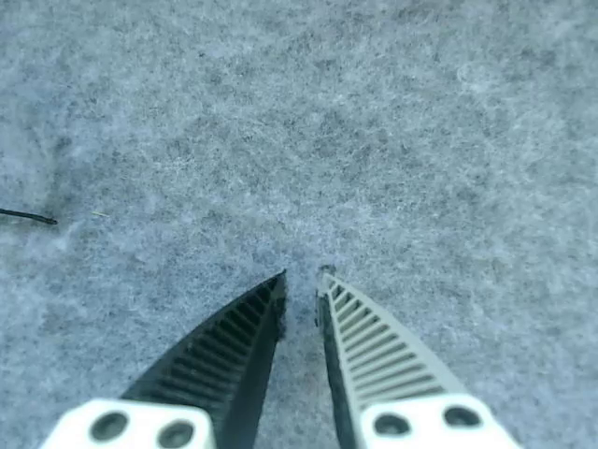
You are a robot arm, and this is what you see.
Tell me the distance between the surface at (37, 269) and the surface at (296, 206). (Unit: centimeters) Just the number. 9.1
Find the depth of the surface at (46, 396). (Unit: centimeters) Just the number. 14.2
Say the depth of the surface at (112, 353). (Unit: centimeters) Just the number. 14.0
The surface at (37, 269) is how far from the camera in centimeters? Just the number. 14.4
What's the distance to the surface at (589, 322) from the camera position in centimeters? Just the number. 12.4
What's the z-distance of the surface at (353, 70) from the camera in centimeters? Just the number. 13.5
how far away is the surface at (13, 428) from the camera in this shot
(Unit: centimeters) Just the number. 14.3
